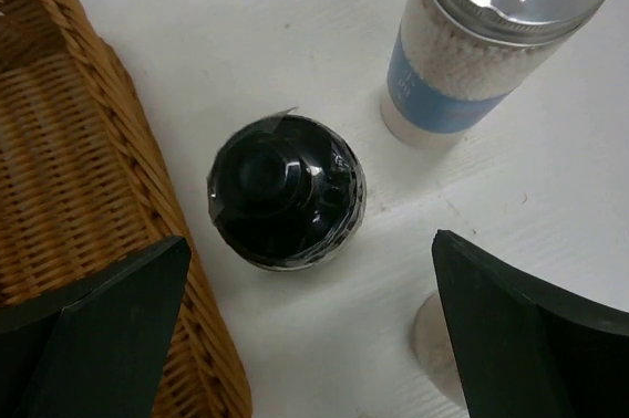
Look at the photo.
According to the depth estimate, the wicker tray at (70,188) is 0.266 m from the camera.
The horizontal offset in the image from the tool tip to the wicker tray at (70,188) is 0.151 m left.
